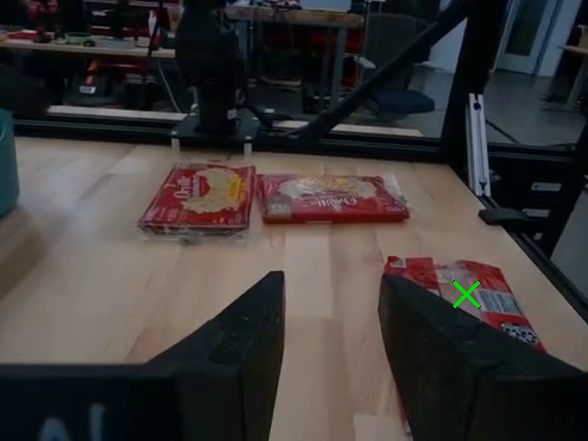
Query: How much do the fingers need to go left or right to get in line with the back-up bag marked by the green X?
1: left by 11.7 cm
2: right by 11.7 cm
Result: 2
